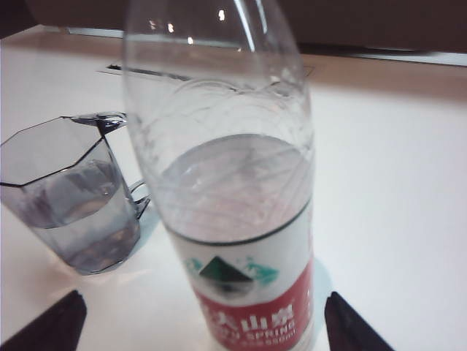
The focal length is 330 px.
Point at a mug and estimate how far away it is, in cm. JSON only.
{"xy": [69, 193], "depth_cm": 20.9}
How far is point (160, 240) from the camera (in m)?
0.282
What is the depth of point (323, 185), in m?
0.305
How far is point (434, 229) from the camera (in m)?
0.252
